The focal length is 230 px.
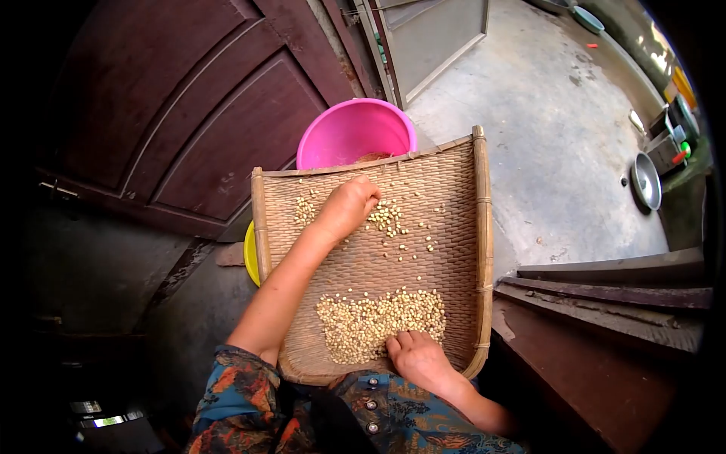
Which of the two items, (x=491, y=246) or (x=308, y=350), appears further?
(x=308, y=350)

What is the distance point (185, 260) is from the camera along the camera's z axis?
100.0 centimetres

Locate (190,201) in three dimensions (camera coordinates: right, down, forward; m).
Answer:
(-0.602, -0.084, 0.635)

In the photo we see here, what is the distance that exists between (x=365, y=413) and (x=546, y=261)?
932 millimetres

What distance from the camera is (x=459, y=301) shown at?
34.3 cm

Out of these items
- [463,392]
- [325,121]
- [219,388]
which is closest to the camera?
[219,388]

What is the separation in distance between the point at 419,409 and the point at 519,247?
2.551ft

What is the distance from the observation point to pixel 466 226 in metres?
0.354

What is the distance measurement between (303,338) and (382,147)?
72.2 cm

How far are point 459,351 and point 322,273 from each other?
288 millimetres

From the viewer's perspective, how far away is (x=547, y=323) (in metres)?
0.298

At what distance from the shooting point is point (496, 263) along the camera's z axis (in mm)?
749

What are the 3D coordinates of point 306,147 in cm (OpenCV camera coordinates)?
(-18.4, -24.7, 68.2)

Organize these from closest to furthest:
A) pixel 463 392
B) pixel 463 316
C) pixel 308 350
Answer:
pixel 463 392 < pixel 463 316 < pixel 308 350

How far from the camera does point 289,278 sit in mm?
299

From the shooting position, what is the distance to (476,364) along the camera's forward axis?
0.262 metres

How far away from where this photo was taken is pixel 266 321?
27.6 cm

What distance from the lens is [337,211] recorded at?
33.6cm

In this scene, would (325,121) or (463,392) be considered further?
(325,121)

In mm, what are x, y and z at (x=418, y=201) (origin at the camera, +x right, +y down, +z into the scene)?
(95, -45, 410)

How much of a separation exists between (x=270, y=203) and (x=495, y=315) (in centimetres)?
62.2

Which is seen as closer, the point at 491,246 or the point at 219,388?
the point at 219,388

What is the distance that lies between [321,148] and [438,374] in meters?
0.708
